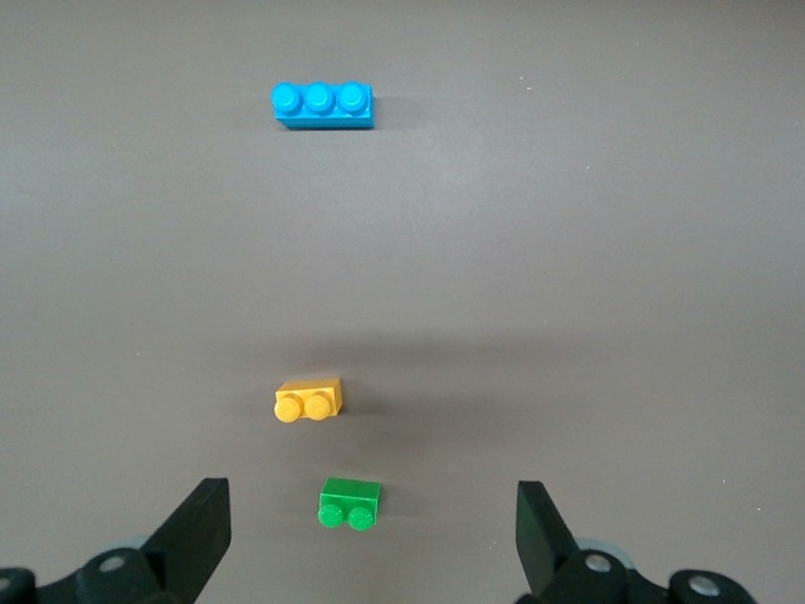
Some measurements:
You're trying to reach the green brick. Move left or right?
[A] right
[B] left
B

If the gripper moves 0.8 m in the direction it points, is it still short of the green brick, or not?
[A] No
[B] Yes
A

left or right of the gripper, the yellow block?
[A] left
[B] right
A

Compute the depth of the yellow block in camera coordinates.
[A] 0.49 m
[B] 0.91 m
A

